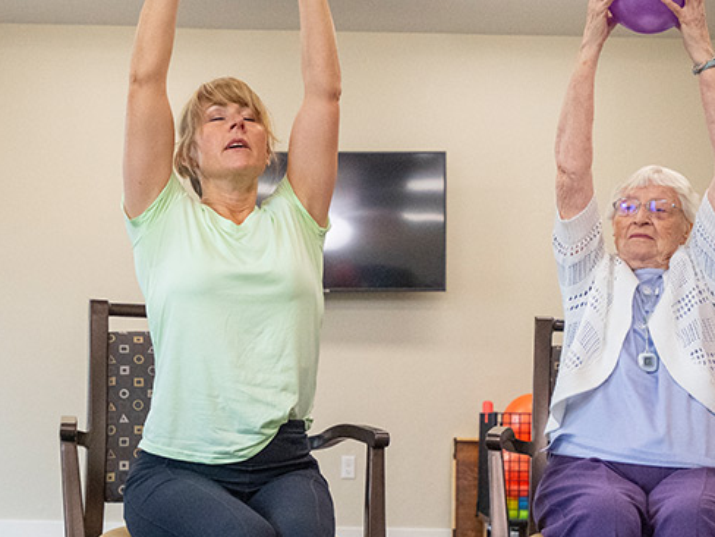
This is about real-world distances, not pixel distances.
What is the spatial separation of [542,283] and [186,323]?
15.3 ft

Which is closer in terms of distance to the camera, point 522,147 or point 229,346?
point 229,346

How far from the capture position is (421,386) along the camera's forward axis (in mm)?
6479

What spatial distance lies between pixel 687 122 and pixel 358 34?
5.76 ft

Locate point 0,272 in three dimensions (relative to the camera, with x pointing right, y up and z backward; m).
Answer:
(-1.84, -0.03, -6.55)

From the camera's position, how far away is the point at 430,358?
6488mm

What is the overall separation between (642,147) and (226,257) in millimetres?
4929

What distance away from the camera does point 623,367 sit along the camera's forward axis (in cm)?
223

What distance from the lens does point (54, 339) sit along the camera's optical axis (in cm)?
652

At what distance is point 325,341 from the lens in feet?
21.0

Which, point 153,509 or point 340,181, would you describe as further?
point 340,181

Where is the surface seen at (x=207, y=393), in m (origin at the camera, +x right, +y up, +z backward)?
(-0.24, -0.20, -2.01)

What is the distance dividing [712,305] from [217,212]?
89 centimetres

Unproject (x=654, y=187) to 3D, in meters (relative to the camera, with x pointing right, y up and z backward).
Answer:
(0.55, 0.15, -2.37)

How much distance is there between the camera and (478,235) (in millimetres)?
6554

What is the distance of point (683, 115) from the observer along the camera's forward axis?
6659 mm

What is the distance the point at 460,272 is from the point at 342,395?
2.88ft

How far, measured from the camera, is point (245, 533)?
71.7 inches

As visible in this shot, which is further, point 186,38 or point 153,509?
point 186,38

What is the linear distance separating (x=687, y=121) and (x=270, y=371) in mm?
5062

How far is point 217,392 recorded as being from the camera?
2.00 m
